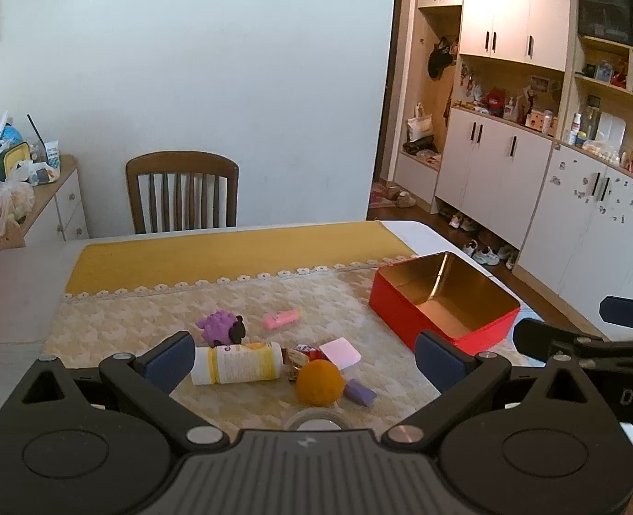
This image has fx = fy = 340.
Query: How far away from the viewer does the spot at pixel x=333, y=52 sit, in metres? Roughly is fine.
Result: 1.2 m
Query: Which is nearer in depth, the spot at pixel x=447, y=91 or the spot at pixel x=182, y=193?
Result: The spot at pixel x=182, y=193
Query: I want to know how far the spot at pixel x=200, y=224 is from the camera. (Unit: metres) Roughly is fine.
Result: 1.3 m
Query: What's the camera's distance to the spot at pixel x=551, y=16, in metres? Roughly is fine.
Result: 1.4 m
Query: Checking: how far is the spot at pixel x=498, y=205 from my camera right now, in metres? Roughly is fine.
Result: 2.2 m
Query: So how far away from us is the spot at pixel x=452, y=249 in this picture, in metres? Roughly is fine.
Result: 0.7 m
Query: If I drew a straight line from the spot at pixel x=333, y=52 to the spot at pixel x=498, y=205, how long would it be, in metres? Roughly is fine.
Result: 1.6 m
